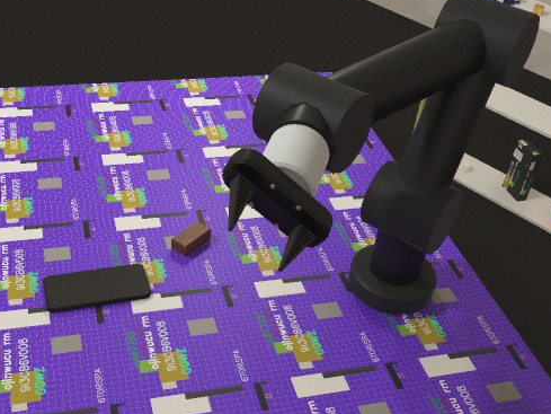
From this vantage point, how far off is the phone located at <96, 288>?
(1) 60.0 centimetres
(2) 110.2 centimetres
(3) 202.3 centimetres
Answer:
2
When you look at this picture and think about how far things are from the camera, which would you say is nearer, point <496, 271> or point <125, 280>?
(1) point <125, 280>
(2) point <496, 271>
Answer:
1
How much more remote from the camera is point <197, 167> than point <327, 216>?
(1) 60.5 centimetres
(2) 38.2 centimetres
Answer:
1
How far is point <70, 300> from where the picture was taken?
(1) 10.5 centimetres
(2) 107.6 centimetres
(3) 49.6 centimetres
(4) 22.9 centimetres
Answer:
2
What's the z-distance of point <366, 270> from the camera?
(1) 58.1 centimetres
(2) 115.8 centimetres
(3) 230.9 centimetres
(4) 460.4 centimetres
Answer:
2
Depth to point <335, 305>, please.
(1) 114.1 centimetres
(2) 25.7 centimetres
(3) 69.4 centimetres
(4) 42.2 centimetres
Answer:
1
If you stretched a string from point <197, 167> straight to the phone located at <96, 288>, how long would it be?
(1) 36.2 centimetres
(2) 24.4 centimetres
Answer:
1
